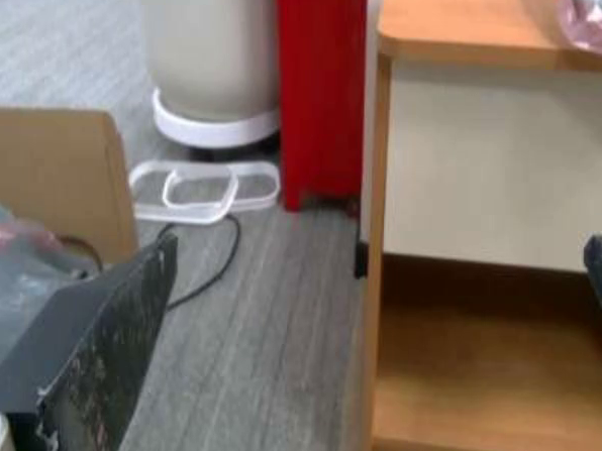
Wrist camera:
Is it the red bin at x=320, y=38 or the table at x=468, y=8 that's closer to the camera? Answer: Looks like the table.
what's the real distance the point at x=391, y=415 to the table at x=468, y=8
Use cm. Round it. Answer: Approximately 37 cm.
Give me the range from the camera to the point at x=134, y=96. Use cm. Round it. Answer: Maybe 150 cm.
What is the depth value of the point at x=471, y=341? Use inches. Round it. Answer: The camera is 27 in from the point at x=471, y=341.
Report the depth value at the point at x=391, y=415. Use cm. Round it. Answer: It's roughly 61 cm from the lens.
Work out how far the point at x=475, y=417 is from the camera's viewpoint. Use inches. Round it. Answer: Roughly 24 in.
